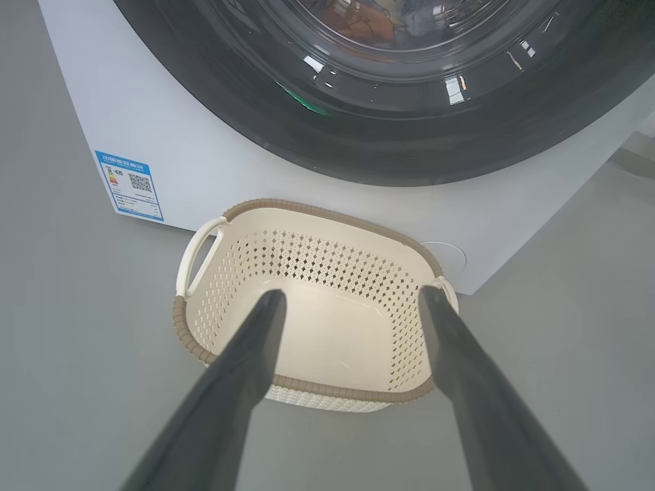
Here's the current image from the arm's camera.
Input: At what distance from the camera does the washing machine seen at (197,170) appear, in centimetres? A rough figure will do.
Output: 41 cm
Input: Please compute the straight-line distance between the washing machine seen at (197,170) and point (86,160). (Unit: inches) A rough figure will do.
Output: 11 in
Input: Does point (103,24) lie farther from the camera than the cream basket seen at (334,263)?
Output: no
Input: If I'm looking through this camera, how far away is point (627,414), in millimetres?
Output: 464 mm
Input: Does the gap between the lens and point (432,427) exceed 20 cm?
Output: yes
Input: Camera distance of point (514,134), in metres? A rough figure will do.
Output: 0.27 m
